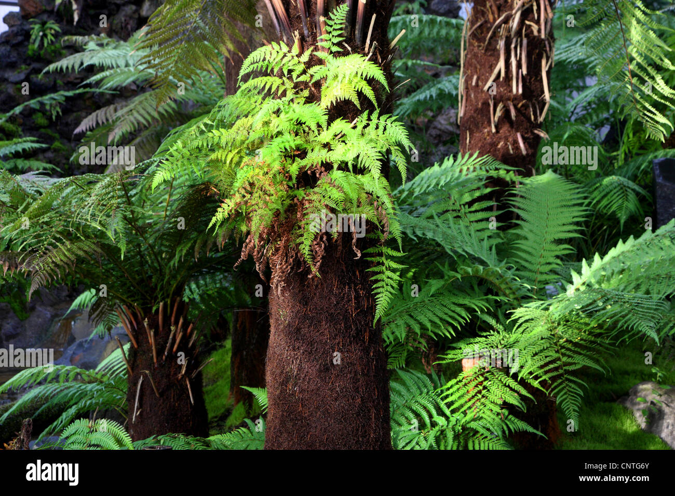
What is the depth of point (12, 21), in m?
6.668
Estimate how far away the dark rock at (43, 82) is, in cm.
664.8
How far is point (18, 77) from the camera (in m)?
6.582
